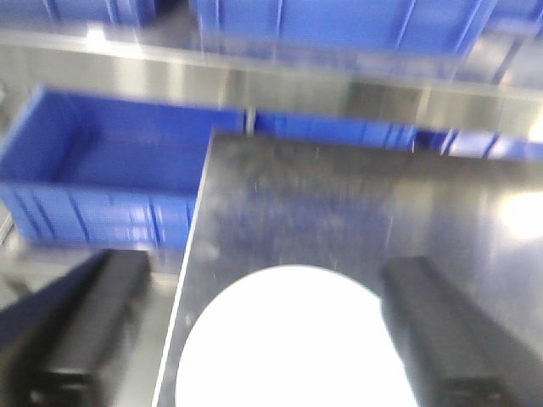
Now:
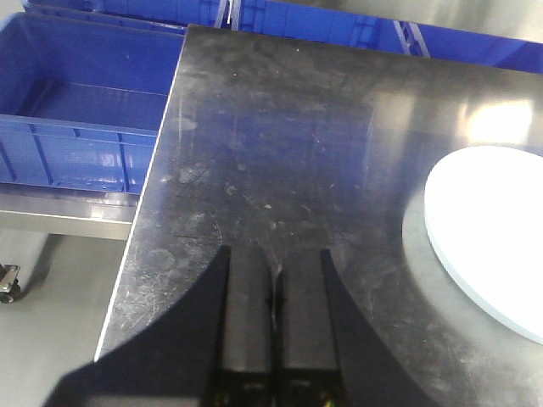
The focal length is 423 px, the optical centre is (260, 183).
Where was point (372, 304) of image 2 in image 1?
out of view
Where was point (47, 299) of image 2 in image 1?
hidden
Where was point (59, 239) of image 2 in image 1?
hidden
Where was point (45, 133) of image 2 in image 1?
[81, 200]
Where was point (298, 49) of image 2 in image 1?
[317, 152]
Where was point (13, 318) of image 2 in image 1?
hidden
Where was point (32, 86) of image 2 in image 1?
[70, 140]
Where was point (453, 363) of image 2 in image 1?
out of view
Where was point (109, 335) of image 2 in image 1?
out of view
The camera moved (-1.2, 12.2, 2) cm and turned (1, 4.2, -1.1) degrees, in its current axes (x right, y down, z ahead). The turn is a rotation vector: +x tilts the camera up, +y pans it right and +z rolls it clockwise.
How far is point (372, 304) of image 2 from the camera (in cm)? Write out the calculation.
Match in image 1: out of view, so can't triangulate
Depth ≈ 27.5 cm
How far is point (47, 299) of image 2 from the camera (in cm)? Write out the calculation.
Match in image 1: hidden, so can't triangulate
Depth ≈ 104.1 cm
